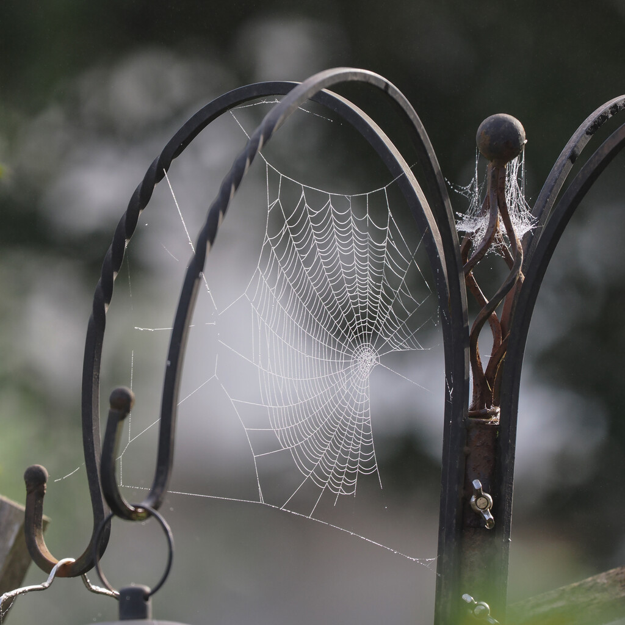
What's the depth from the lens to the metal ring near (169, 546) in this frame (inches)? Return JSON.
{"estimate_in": 15.5}
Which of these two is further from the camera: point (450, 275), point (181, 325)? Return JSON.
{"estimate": "point (450, 275)"}
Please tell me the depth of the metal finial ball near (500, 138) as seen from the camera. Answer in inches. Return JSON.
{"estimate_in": 20.7}
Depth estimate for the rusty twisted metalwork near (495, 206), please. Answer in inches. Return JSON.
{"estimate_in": 21.0}
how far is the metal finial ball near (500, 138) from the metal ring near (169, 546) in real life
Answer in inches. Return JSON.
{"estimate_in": 11.1}
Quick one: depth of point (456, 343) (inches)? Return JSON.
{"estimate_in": 20.0}
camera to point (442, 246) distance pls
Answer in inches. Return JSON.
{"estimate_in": 20.3}
